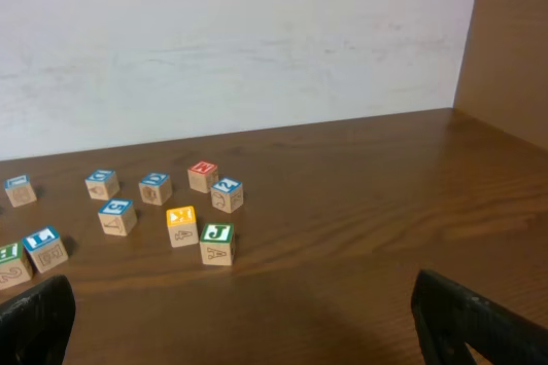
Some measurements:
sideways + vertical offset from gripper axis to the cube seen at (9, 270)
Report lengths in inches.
Move 8.7 in left and 5.5 in down.
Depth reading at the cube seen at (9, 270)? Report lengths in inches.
Depth: 12.6 in.
